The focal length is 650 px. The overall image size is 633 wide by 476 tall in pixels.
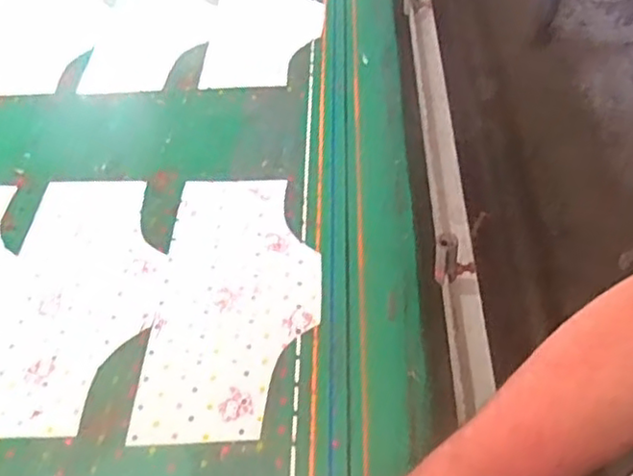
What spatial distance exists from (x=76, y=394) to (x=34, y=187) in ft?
1.039

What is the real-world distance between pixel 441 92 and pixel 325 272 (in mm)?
348

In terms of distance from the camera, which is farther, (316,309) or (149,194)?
(149,194)

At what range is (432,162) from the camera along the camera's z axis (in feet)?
2.583

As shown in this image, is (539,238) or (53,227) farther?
(539,238)

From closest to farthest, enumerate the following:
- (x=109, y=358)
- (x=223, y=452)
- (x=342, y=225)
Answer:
(x=223, y=452), (x=109, y=358), (x=342, y=225)

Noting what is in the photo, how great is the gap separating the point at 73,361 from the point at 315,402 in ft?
0.813

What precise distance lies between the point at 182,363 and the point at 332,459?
18.0cm

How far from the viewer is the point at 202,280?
0.711 metres

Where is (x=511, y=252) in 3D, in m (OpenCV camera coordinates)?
(0.677, 0.050, 2.222)

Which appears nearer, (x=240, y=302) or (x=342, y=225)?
(x=240, y=302)

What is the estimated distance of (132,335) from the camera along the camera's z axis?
0.675 metres

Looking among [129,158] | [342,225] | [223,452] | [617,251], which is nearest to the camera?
[223,452]

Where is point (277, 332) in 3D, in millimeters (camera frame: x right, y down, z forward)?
(-39, 95, 660)

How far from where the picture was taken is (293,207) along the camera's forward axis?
76.9 centimetres

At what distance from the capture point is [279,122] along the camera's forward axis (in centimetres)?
87.9

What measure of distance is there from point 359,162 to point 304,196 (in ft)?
0.325

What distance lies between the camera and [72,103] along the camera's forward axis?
931mm

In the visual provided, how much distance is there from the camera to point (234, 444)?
1.921 feet

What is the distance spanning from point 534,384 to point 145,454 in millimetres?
347

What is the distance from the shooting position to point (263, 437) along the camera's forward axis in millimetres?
587

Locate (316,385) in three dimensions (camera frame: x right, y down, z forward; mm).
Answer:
(1, 138, 615)

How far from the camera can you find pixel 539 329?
7.132 feet
